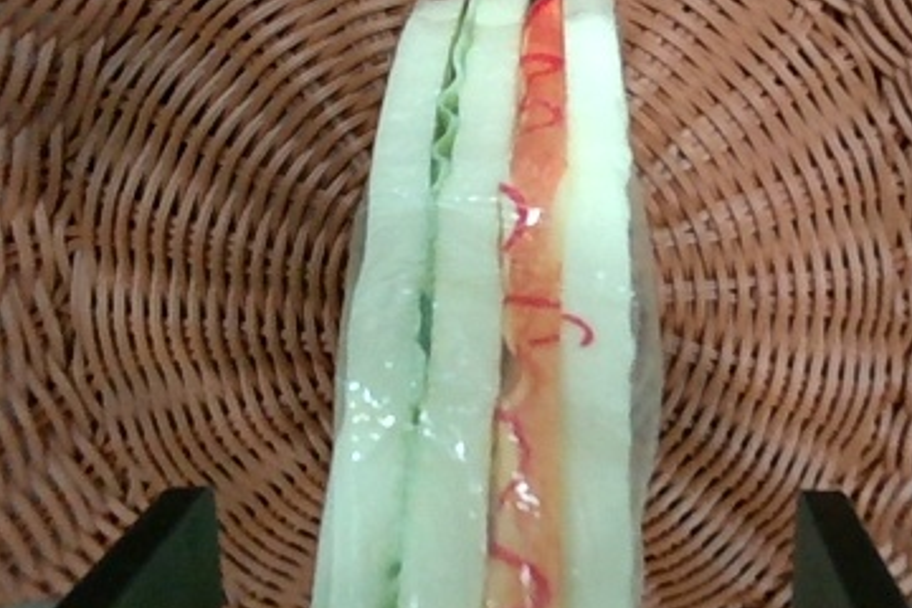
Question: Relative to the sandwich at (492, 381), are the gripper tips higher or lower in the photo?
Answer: lower

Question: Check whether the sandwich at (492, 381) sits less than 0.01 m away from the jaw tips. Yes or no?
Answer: no

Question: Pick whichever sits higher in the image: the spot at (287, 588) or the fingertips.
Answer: the fingertips

